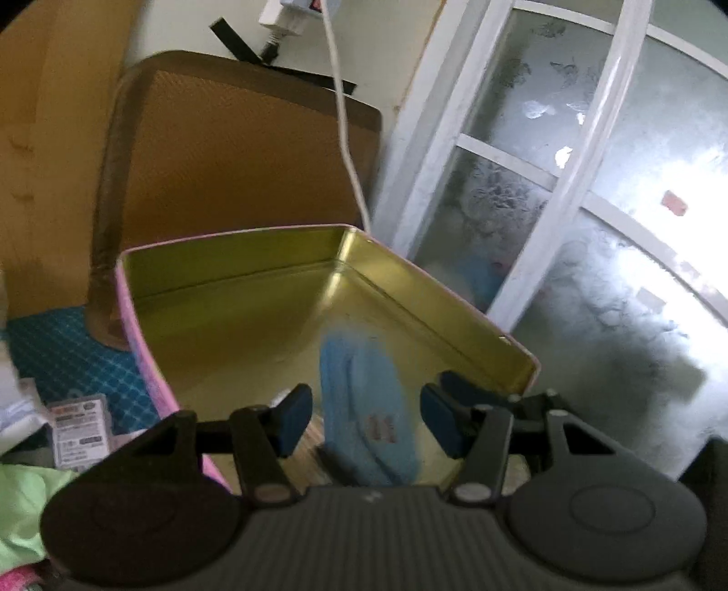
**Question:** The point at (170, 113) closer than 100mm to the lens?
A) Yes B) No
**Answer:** B

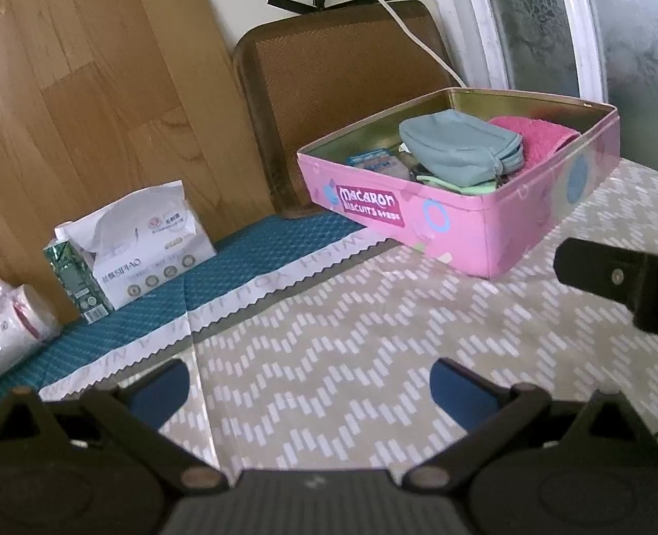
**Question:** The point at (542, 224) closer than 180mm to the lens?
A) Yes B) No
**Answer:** B

